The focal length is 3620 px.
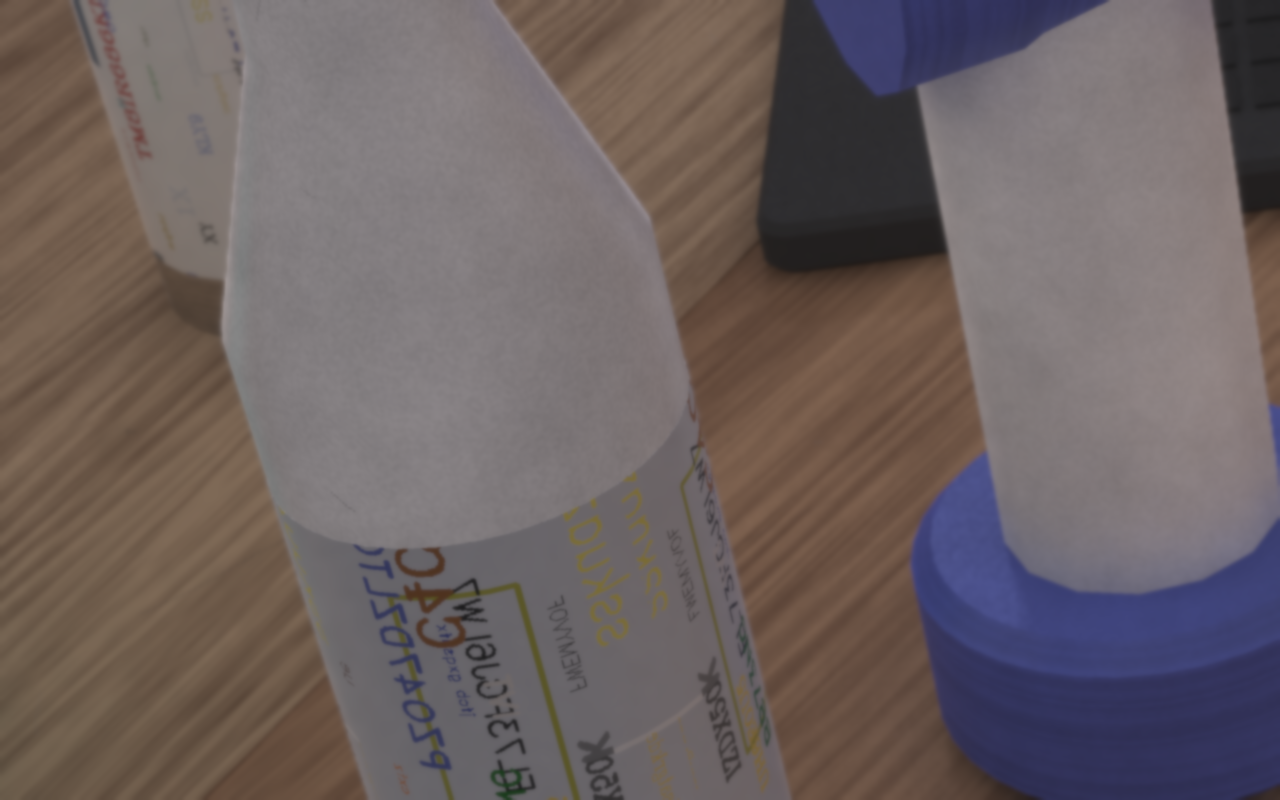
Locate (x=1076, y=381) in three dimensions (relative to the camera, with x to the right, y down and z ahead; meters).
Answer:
(0.066, -0.003, 0.550)

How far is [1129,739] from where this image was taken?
1.856 feet

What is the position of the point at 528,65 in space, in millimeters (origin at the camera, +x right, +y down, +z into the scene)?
(-14, -43, 470)

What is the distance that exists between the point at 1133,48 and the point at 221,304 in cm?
29.4

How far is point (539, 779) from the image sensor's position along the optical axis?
495 mm

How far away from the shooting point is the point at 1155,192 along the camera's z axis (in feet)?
1.75

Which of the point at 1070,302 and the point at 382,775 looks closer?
the point at 382,775

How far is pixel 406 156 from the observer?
456 millimetres

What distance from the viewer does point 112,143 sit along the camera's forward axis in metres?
0.86

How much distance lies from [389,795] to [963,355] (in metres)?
0.23

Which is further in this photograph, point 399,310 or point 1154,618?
point 1154,618

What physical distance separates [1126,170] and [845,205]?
212 millimetres

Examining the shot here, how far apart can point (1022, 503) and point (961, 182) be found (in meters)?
0.06

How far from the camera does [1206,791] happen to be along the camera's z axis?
1.870 feet

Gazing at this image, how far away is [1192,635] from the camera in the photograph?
558 millimetres

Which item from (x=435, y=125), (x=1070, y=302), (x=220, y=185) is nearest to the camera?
(x=435, y=125)

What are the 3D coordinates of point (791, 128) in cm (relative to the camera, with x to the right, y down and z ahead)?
(3.2, -5.8, 77.3)

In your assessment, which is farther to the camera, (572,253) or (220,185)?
(220,185)

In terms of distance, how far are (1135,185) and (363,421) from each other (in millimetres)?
131

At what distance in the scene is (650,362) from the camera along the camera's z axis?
480 mm

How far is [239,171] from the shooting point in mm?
472

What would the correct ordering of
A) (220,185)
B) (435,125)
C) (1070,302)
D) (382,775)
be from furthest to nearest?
(220,185) > (1070,302) > (382,775) > (435,125)

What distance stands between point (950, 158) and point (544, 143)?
9.5 cm
